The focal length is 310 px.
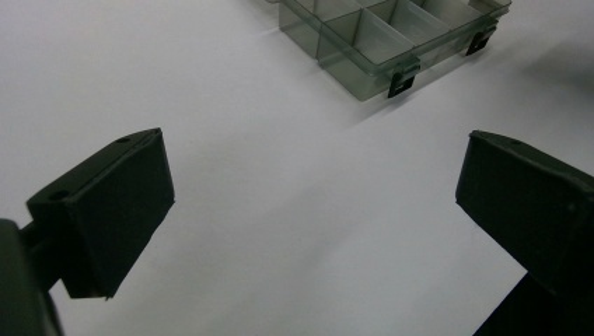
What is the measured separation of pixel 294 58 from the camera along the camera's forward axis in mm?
286

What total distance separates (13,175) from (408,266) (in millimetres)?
256

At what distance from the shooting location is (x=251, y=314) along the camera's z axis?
16.5 cm

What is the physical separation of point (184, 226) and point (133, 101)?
11.7cm

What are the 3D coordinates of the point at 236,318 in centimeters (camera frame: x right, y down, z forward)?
(-3.3, 8.1, 16.3)

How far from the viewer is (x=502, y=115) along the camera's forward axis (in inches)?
10.75

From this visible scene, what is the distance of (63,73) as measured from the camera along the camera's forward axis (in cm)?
24.4

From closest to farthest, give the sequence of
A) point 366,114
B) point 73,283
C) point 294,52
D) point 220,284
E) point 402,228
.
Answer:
point 73,283, point 220,284, point 402,228, point 366,114, point 294,52

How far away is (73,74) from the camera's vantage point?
0.245m

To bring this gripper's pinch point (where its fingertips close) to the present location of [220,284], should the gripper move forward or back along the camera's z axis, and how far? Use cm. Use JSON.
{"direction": "forward", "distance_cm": 6.4}

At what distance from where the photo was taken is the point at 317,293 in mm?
175

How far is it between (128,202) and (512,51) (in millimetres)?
403

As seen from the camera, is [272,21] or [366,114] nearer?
[366,114]

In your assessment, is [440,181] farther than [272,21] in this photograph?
No

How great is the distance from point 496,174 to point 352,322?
122 mm

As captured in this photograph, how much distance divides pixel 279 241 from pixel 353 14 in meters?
0.205

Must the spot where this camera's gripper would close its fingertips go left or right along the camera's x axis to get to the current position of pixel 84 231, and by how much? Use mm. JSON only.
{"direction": "left", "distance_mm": 45}

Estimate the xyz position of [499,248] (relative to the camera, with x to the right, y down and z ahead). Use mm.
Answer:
(138, 55, 206)

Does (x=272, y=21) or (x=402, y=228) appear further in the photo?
(x=272, y=21)

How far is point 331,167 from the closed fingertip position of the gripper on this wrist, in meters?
0.117

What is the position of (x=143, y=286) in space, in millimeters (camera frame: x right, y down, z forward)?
(-84, 65, 166)

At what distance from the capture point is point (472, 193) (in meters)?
0.091

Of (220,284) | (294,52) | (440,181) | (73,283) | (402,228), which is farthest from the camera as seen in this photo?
(294,52)

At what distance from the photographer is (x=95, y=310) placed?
15.7 centimetres

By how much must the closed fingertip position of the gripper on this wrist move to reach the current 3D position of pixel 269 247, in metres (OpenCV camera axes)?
(-0.022, 0.053, 0.079)

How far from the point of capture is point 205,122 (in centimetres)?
23.4

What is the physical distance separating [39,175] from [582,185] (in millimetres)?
260
